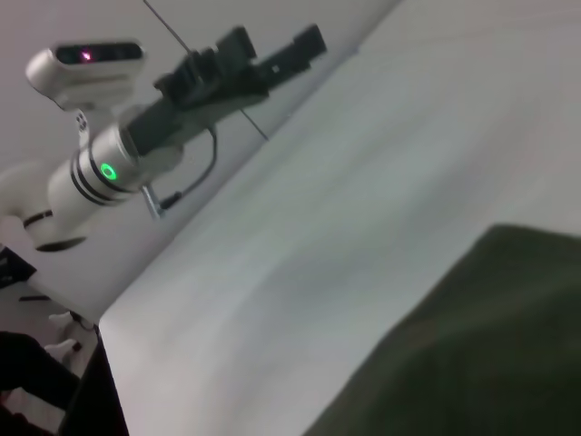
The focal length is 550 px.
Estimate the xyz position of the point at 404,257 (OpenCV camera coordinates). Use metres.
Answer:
(0.087, 0.029, 0.440)

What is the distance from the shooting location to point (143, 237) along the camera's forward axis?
0.877 meters

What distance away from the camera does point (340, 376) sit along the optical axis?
39.2 cm

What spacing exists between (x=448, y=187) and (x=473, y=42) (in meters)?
0.264

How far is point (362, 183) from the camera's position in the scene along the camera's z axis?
0.578 meters

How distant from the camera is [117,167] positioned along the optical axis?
42.7 centimetres

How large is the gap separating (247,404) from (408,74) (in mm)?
463

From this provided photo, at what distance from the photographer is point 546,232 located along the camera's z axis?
350 millimetres

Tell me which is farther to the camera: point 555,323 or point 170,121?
point 170,121

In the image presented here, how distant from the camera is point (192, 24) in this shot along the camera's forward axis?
2.776ft

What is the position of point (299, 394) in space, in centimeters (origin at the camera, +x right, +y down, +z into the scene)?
(0.2, 12.8, 40.8)

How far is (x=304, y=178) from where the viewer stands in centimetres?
69.3

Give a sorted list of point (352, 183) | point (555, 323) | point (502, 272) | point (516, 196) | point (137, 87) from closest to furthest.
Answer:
point (555, 323)
point (502, 272)
point (516, 196)
point (352, 183)
point (137, 87)

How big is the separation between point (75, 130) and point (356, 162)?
43.0 centimetres

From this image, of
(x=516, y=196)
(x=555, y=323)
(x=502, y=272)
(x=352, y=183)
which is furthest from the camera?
(x=352, y=183)

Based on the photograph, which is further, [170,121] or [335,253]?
[335,253]

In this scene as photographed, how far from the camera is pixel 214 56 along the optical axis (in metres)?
0.350

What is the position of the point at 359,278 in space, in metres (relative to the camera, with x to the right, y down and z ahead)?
(0.054, 0.048, 0.460)

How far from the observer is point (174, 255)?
822 mm

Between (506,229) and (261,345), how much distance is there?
23.2 cm

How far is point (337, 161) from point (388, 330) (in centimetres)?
31.0

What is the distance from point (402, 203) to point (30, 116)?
0.560m
